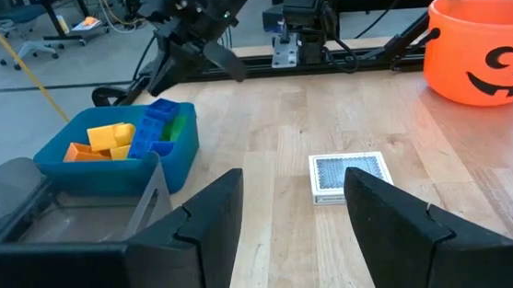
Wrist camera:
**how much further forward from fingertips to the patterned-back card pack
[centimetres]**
21.5 cm

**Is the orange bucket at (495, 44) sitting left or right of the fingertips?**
right

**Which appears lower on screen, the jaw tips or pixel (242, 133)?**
the jaw tips

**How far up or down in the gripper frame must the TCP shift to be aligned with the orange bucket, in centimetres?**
up: 2.4 cm

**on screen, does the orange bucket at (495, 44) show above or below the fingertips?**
above

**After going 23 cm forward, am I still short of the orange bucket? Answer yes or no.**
yes

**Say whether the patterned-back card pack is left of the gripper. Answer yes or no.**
no

